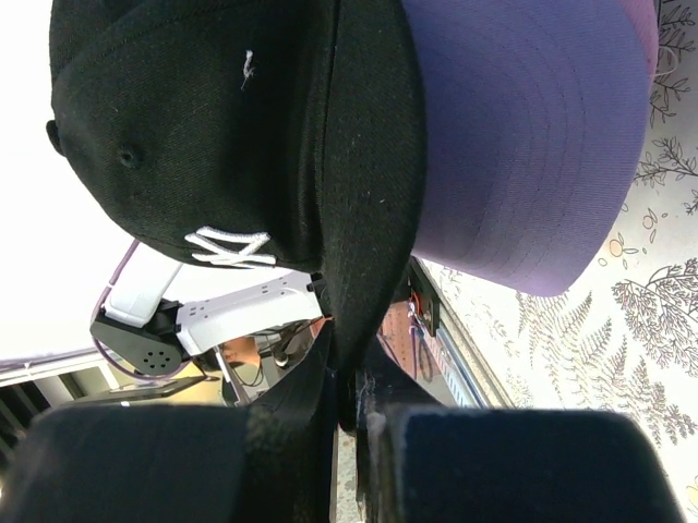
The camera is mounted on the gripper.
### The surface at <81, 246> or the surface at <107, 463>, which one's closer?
surface at <107, 463>

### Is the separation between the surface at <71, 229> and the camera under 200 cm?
Yes

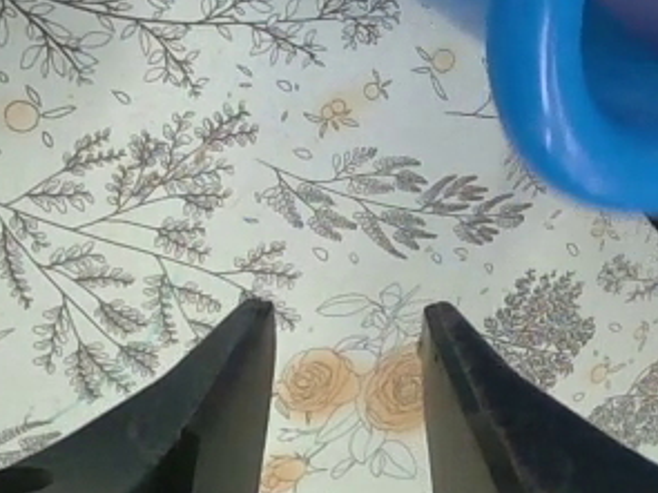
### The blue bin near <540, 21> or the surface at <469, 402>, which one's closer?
surface at <469, 402>

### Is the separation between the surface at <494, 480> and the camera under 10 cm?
Yes

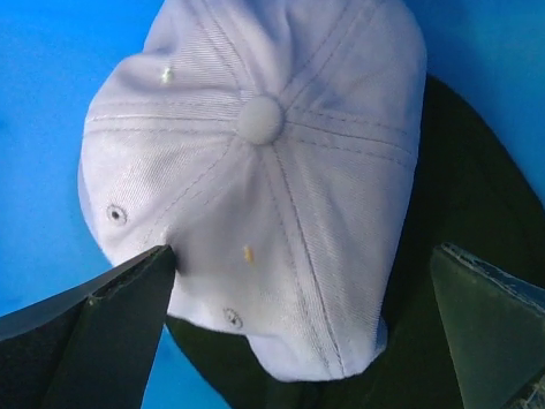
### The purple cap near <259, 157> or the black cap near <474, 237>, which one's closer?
purple cap

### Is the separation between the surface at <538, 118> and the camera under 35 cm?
Yes

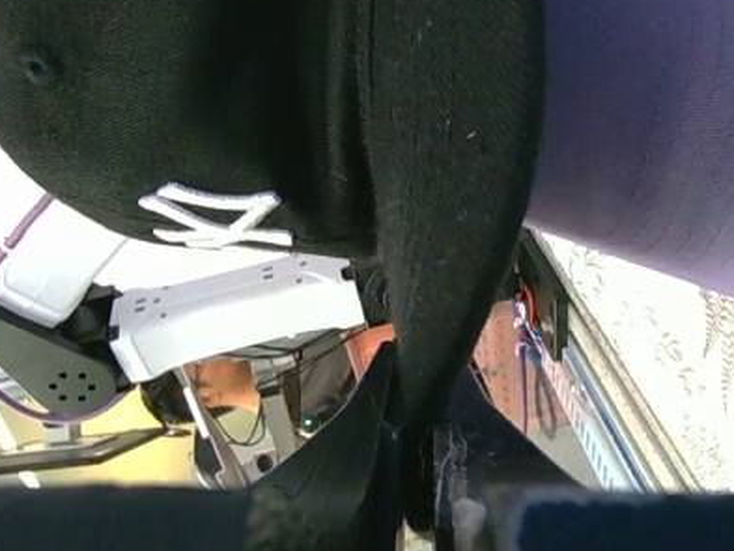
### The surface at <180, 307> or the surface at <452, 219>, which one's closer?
surface at <452, 219>

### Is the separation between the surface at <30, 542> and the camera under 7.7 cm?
Yes

